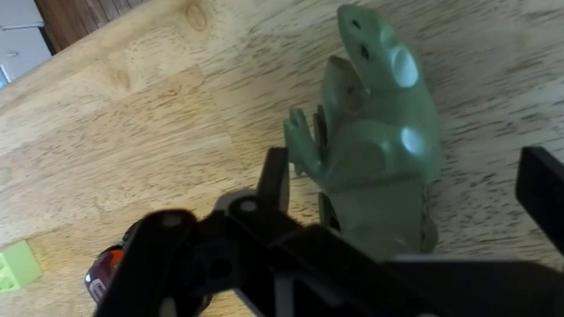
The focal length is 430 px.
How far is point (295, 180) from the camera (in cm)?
22.8
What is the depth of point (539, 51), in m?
0.169
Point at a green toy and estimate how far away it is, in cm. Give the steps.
Position in the image: (370, 157)
Edges: (285, 138), (438, 126)
Span in the image = √((438 − 285)² + (138 − 126)²) = 153 px
Real span ≈ 5.7 cm
Depth = focal length × real span / span in the image = 430 × 5.7 / 153 = 16.0 cm
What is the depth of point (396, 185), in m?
0.157
